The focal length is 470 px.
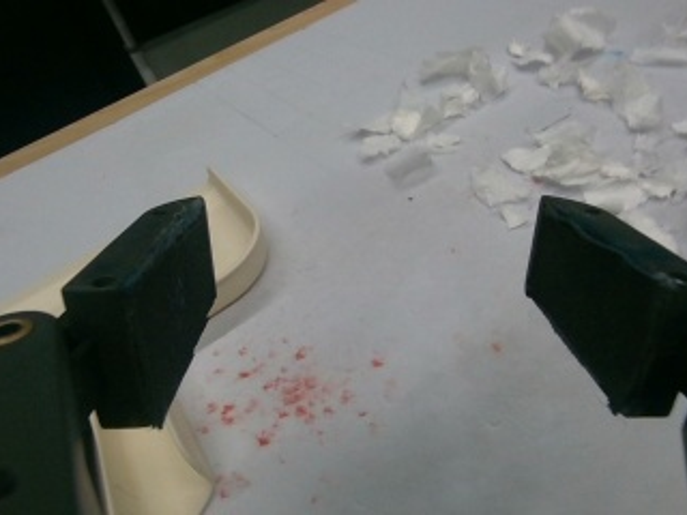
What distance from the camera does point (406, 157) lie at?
268 millimetres

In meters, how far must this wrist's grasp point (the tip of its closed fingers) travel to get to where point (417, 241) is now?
0.117

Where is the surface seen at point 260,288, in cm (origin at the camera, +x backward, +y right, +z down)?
(-22.2, -3.9, 1.5)

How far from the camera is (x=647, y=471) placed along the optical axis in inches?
5.38

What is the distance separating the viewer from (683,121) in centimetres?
23.7

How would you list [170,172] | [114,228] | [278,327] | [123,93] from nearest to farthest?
[278,327] < [114,228] < [170,172] < [123,93]

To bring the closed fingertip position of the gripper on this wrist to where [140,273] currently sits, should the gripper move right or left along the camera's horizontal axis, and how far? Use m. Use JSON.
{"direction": "left", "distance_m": 0.039}

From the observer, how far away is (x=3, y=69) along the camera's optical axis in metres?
1.432

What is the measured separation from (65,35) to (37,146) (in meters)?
1.273

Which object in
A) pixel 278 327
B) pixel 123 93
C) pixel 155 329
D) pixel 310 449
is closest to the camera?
pixel 155 329

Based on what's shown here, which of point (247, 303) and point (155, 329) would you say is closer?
point (155, 329)

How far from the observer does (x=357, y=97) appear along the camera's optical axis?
0.330 metres

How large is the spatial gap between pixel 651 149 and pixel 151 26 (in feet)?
5.401

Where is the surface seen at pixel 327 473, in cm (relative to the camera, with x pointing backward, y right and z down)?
(-15.6, -0.5, 7.3)

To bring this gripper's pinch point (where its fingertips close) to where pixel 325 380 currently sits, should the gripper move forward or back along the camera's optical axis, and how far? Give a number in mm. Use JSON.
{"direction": "forward", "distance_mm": 73}

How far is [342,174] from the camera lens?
27.0cm

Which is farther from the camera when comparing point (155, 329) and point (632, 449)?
point (632, 449)

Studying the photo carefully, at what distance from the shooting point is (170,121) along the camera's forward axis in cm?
37.1

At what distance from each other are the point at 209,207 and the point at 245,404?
130 millimetres

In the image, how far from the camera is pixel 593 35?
317 millimetres

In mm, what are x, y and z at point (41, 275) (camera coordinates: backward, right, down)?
(-267, -173, 10)

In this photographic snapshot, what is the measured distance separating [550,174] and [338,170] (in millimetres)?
115

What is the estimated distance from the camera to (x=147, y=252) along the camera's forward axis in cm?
8.2

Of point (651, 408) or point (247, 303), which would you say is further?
point (247, 303)

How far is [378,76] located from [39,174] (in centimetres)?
26.8

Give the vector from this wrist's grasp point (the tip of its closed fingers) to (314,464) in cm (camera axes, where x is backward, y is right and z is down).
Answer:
(-5.2, -1.6, 7.6)

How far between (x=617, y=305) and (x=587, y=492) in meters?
0.085
